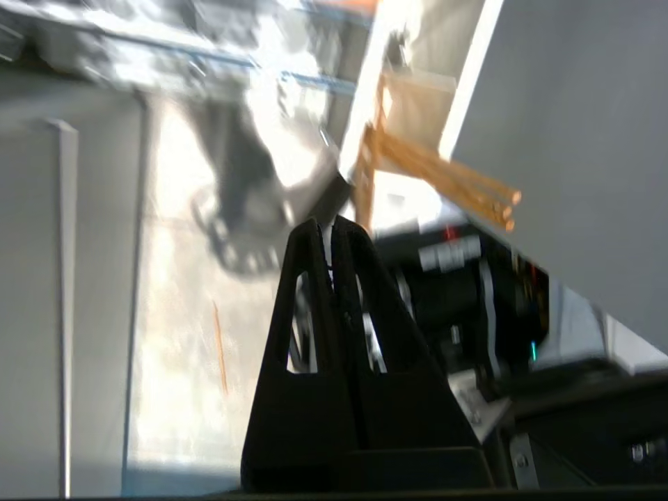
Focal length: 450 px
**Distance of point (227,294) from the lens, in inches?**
39.3 in

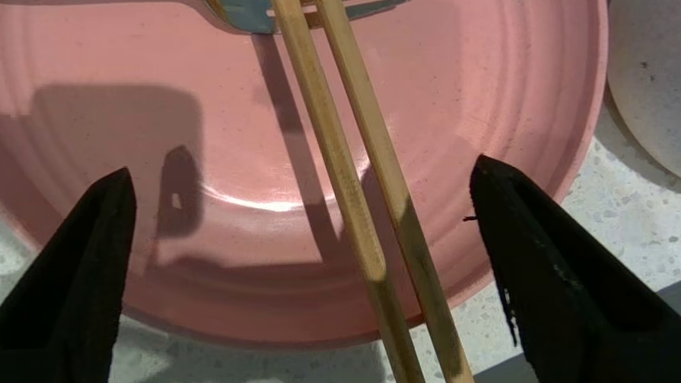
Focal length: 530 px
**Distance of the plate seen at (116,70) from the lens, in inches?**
6.3 in

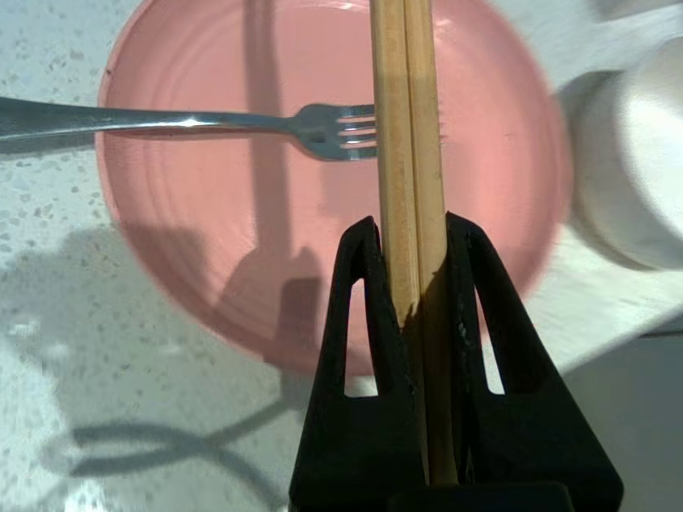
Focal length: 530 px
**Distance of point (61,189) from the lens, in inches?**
9.4 in

